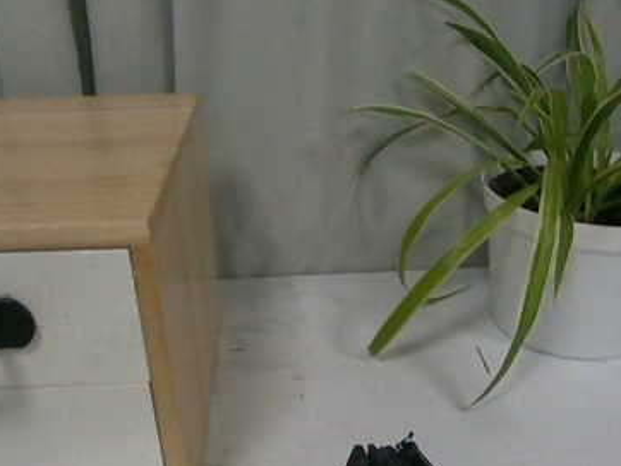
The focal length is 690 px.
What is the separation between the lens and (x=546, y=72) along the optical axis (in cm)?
61.3

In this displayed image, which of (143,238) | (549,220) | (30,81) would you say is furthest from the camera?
(30,81)

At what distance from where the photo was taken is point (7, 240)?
313mm

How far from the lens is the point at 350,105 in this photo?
62.3cm

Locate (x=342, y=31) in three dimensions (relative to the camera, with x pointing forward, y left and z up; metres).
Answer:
(0.594, -0.026, 0.168)

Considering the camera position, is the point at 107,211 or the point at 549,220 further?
the point at 549,220

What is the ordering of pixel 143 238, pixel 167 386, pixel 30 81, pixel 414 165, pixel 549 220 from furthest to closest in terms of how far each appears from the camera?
pixel 414 165
pixel 30 81
pixel 549 220
pixel 167 386
pixel 143 238

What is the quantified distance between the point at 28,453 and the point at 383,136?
409mm

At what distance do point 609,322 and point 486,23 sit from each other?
26.5cm

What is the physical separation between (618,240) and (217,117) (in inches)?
13.60

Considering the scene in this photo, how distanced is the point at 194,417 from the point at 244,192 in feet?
0.919

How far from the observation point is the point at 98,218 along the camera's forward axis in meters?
0.320

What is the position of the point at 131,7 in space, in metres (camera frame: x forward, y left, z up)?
(0.562, 0.143, 0.179)

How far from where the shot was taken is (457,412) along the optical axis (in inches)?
20.21

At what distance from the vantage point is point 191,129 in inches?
18.89

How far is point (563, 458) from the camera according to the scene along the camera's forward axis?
467mm

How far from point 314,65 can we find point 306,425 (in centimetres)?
30.5

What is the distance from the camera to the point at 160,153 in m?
0.411

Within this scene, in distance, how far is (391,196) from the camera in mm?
667

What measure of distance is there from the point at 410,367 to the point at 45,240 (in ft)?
1.128

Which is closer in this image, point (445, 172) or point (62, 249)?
point (62, 249)

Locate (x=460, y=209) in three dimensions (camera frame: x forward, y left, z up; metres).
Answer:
(0.671, -0.145, 0.021)

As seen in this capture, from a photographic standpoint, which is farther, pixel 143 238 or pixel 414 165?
pixel 414 165
